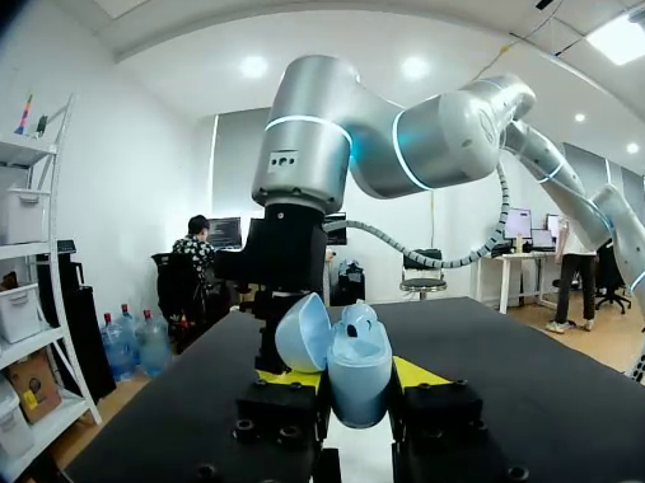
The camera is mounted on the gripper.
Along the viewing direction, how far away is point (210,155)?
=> 2.96m
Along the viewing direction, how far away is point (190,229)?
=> 2.20m
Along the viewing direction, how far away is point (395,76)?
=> 2.25m
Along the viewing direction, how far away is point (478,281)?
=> 2.53m
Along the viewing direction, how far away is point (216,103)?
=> 2.65m
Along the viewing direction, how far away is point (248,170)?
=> 2.95m
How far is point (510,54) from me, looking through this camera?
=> 1.43m
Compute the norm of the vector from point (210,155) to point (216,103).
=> 0.64m
